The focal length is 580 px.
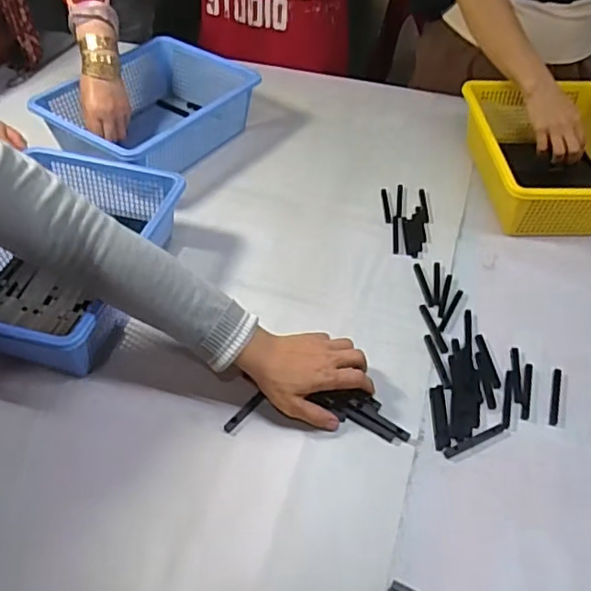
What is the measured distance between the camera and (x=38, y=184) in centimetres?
54.8

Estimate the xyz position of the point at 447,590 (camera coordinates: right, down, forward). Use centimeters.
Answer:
(13.8, 26.9, 52.5)

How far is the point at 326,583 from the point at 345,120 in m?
0.814

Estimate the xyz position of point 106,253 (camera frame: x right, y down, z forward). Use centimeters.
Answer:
(-18.6, -4.1, 56.9)

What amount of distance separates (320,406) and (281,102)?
702mm

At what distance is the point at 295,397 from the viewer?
2.030ft

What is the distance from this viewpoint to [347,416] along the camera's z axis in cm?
64.7

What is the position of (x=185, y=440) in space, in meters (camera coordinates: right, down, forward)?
(-0.118, 0.157, 0.620)

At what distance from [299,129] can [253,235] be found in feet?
0.988

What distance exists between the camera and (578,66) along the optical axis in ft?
3.576

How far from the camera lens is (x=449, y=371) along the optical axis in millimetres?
683

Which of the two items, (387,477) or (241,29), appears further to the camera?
(241,29)

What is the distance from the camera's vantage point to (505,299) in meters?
0.774

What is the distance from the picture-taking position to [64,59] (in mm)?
1243

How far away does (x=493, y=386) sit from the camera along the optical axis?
678 mm

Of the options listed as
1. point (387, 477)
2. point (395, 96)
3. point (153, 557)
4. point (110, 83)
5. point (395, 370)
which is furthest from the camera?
point (395, 96)

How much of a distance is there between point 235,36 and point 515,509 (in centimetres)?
103.8

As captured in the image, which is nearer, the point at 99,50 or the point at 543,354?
the point at 543,354

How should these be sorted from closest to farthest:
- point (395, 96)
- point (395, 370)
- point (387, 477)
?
point (387, 477) → point (395, 370) → point (395, 96)

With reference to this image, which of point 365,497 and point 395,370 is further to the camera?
point 395,370

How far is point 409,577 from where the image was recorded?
0.531m

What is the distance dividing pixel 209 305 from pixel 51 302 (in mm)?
257

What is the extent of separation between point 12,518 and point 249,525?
9.13 inches
